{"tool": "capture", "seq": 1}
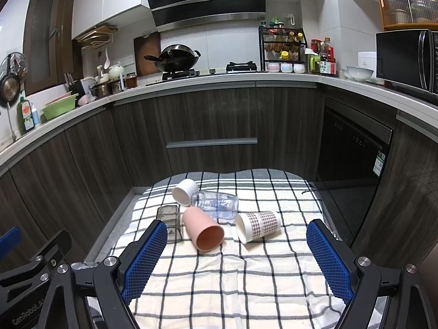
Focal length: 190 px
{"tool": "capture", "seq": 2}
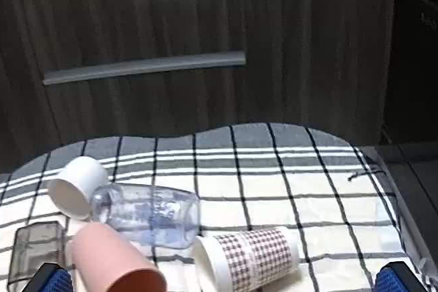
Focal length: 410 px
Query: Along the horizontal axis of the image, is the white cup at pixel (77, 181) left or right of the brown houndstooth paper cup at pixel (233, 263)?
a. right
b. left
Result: b. left
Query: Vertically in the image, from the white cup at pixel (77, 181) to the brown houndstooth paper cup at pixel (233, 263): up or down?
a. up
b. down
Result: b. down
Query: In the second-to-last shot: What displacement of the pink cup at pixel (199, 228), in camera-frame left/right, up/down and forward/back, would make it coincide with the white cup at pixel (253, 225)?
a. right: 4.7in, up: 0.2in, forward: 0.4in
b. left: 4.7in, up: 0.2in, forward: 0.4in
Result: a. right: 4.7in, up: 0.2in, forward: 0.4in
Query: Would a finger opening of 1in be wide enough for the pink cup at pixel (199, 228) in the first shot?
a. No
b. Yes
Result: a. No
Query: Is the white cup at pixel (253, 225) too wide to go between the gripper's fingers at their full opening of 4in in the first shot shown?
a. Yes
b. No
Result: b. No
